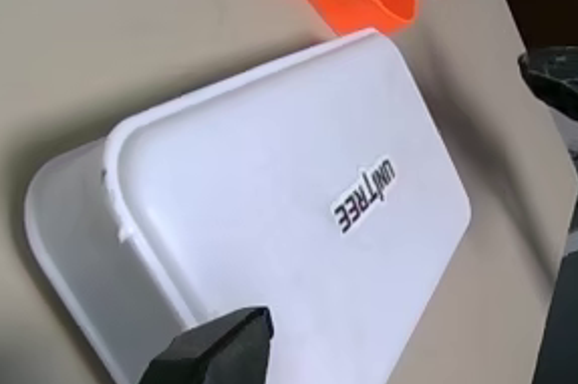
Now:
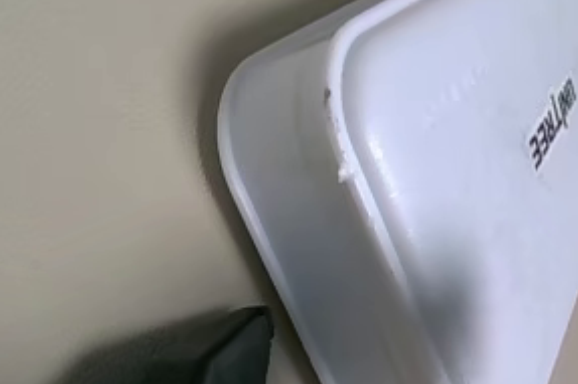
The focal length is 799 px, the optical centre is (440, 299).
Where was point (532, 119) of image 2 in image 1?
[338, 192]
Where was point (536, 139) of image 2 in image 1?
[344, 208]
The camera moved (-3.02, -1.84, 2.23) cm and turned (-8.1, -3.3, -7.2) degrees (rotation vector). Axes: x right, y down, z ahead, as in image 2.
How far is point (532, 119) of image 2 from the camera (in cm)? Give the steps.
Match in image 1: (338, 192)
Lens distortion: small
With the camera's turn undone = (338, 192) rotated by (8.1, 3.3, 7.2) degrees = (404, 66)
Disparity in x = 404 - 532 = -128 px
Pixels from centre = 404 - 440 = -36 px
Depth = (focal length * move right - pixels from centre * move ahead) / disparity = (799 * (-3.02) - (-36) * 2.23) / (-128) = (-2412.98 - (-80.28)) / (-128) = -2332.7 / (-128) = 18.2 cm
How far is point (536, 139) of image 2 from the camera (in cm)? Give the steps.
Match in image 1: (344, 208)
Lens distortion: small
With the camera's turn undone = (344, 208) rotated by (8.1, 3.3, 7.2) degrees = (408, 83)
Disparity in x = 408 - 536 = -128 px
Pixels from centre = 408 - 440 = -32 px
Depth = (focal length * move right - pixels from centre * move ahead) / disparity = (799 * (-3.02) - (-32) * 2.23) / (-128) = (-2412.98 - (-71.36)) / (-128) = -2341.62 / (-128) = 18.3 cm
